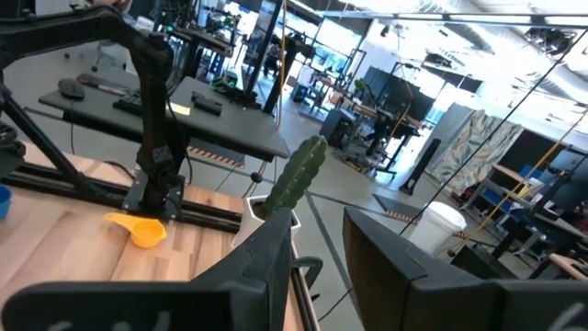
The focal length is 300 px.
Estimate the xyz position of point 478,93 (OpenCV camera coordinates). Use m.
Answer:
(3.318, -1.320, 5.243)

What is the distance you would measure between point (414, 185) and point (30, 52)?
5.292m

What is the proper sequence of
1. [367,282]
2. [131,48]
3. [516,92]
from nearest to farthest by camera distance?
[367,282]
[131,48]
[516,92]

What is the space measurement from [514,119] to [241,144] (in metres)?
5.768

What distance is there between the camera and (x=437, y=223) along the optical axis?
2.670 metres

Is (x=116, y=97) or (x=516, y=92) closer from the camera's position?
(x=116, y=97)

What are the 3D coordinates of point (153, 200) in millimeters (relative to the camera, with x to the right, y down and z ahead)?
(-334, 81, 719)

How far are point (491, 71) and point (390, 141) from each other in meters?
2.101

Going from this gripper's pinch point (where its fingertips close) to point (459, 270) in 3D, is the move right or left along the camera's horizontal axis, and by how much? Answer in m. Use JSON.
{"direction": "right", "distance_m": 0.025}

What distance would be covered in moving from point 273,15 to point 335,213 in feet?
8.283

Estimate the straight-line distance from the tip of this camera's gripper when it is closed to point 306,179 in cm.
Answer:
56.8

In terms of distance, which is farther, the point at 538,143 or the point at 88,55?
the point at 538,143

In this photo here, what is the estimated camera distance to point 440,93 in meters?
5.348

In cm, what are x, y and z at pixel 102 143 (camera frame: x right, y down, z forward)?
(-153.1, -19.2, 238.9)

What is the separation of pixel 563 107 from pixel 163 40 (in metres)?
6.174

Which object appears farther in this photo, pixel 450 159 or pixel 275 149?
pixel 450 159

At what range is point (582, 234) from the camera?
2.382 metres

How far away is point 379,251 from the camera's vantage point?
7.2 cm

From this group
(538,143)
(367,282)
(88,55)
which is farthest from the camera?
(538,143)

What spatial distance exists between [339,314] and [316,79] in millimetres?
4449

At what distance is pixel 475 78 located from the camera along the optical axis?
5.231 meters

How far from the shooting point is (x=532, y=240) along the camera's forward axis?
388.2cm

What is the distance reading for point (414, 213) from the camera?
170.39 inches

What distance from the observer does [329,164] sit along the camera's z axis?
4.684 metres

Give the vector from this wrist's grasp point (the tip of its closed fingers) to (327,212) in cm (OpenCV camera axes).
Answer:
(37.4, 46.5, 308.0)

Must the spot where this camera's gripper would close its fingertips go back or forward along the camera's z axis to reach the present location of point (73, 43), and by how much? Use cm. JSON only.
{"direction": "forward", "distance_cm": 32.9}

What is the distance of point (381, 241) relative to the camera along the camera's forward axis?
7.7cm
